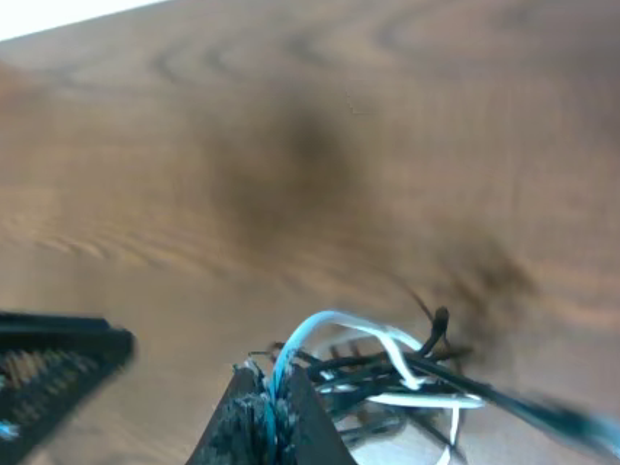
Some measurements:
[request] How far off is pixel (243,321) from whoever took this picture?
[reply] Close to 43.6 centimeters.
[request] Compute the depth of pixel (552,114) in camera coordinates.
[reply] The camera is 37.3 centimeters from pixel (552,114).
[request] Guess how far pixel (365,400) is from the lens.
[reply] Around 36.3 centimeters.
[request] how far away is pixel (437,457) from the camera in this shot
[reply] Close to 34.5 centimeters.
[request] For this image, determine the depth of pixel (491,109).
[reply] I'd estimate 39.3 centimeters.
